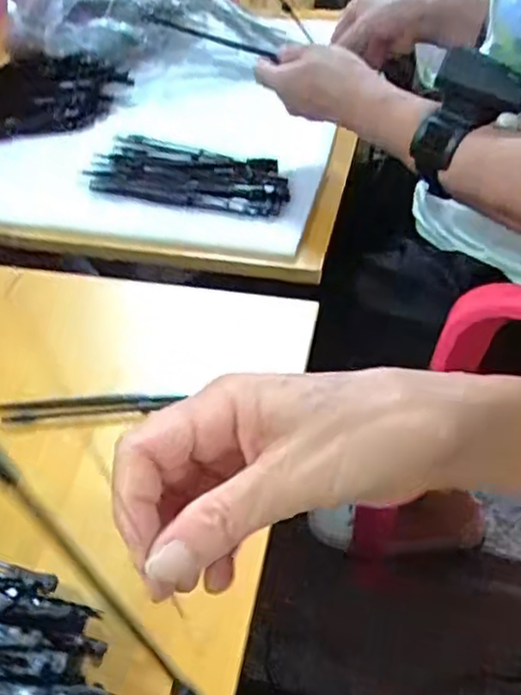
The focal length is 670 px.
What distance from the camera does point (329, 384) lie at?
0.24 metres

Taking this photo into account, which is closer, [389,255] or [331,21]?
[389,255]

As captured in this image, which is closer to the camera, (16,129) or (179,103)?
(16,129)

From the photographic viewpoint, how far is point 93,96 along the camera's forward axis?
78.1 centimetres

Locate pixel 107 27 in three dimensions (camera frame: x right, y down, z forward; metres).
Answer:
(-0.182, -0.373, 0.819)

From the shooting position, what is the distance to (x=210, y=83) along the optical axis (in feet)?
2.80

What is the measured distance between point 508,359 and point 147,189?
0.38m

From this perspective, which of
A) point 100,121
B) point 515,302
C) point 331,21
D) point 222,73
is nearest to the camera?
point 515,302

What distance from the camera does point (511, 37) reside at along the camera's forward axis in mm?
522

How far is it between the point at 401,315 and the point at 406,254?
74 mm

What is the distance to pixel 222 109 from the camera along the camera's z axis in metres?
0.88

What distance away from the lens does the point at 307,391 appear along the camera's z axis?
0.785ft

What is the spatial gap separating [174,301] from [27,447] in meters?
0.17

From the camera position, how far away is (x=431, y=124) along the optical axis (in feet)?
1.83

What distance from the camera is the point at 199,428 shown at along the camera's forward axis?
0.24m

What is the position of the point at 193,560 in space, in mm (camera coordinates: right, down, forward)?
(-24, 75, 226)

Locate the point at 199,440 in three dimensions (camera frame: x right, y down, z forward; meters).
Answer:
(-0.023, 0.035, 0.241)

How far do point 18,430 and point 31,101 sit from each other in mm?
556

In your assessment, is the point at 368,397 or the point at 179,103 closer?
the point at 368,397

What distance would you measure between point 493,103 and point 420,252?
6.04 inches

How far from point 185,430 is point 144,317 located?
313 millimetres

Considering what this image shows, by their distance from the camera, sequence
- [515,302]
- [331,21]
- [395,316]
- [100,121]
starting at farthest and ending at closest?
[331,21], [100,121], [395,316], [515,302]

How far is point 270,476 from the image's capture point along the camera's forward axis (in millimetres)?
227
